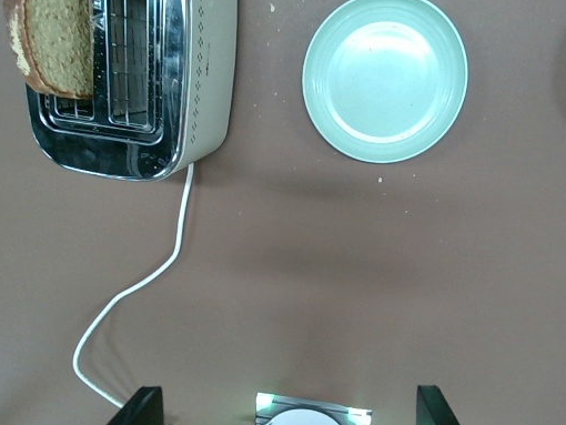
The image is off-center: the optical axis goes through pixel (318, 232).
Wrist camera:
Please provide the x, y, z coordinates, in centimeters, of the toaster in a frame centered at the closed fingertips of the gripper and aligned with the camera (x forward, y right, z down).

(20.3, -12.3, -24.4)

